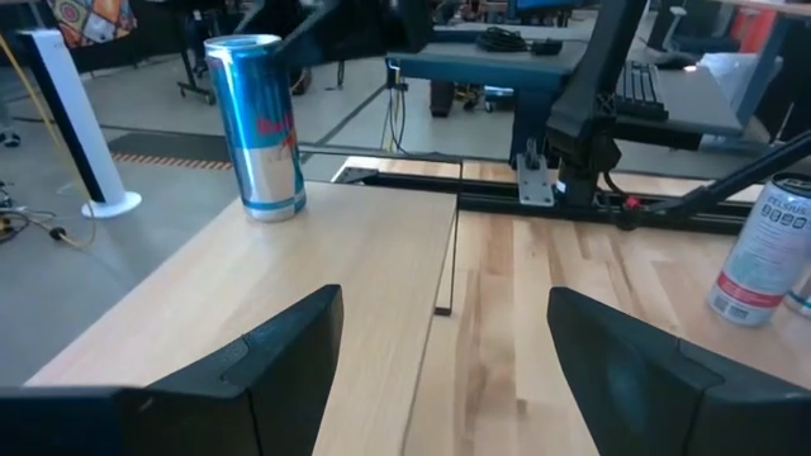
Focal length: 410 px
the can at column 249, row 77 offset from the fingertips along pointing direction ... 20 centimeters
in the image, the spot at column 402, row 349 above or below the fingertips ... below
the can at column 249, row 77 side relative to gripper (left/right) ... left
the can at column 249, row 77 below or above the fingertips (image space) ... above
